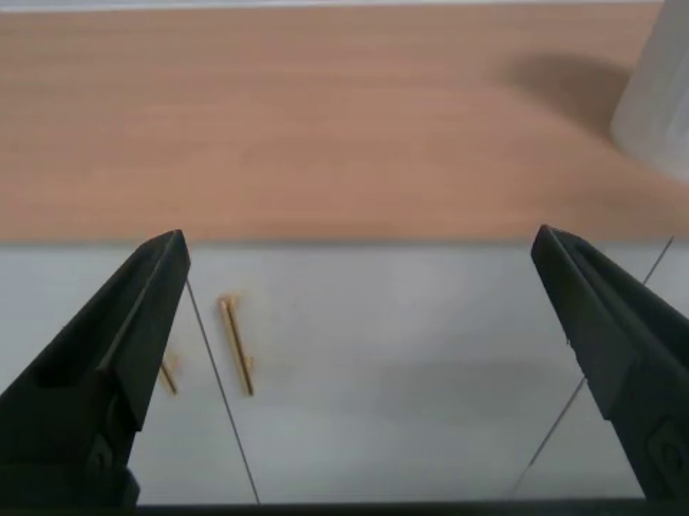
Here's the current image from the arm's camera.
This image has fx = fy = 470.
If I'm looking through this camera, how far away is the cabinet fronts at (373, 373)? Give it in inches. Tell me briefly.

The estimated depth of the cabinet fronts at (373, 373) from the camera is 19.1 inches.

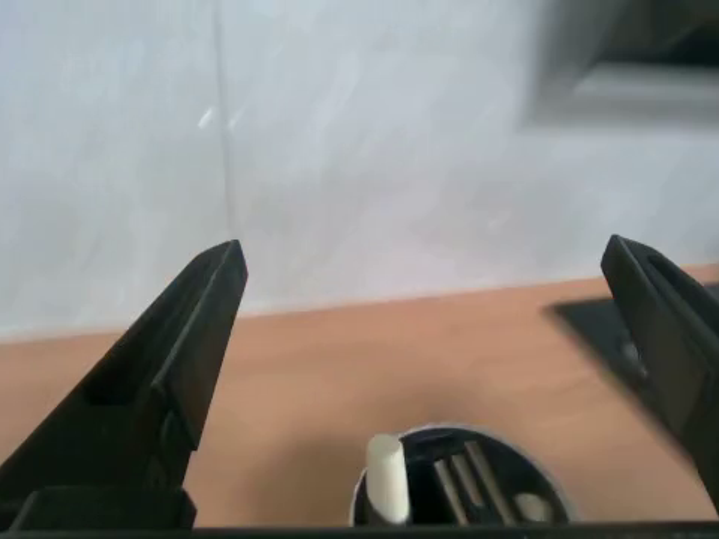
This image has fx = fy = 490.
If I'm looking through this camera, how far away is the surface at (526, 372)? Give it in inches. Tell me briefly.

The estimated depth of the surface at (526, 372) from the camera is 29.3 inches.

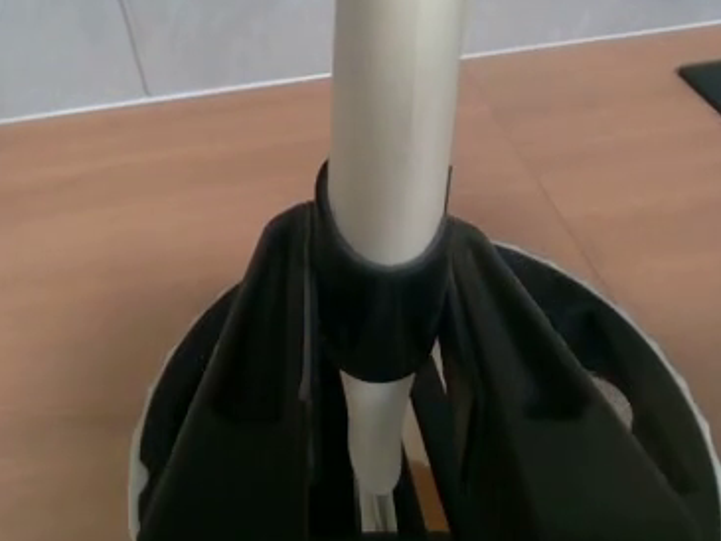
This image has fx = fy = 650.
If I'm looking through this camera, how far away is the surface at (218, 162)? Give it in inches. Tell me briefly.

The estimated depth of the surface at (218, 162) from the camera is 21.1 inches.

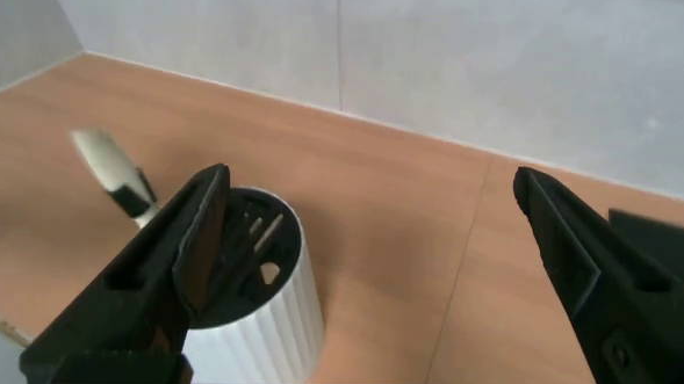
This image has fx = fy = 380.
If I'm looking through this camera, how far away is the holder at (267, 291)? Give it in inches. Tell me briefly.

The estimated depth of the holder at (267, 291) from the camera is 12.1 inches.

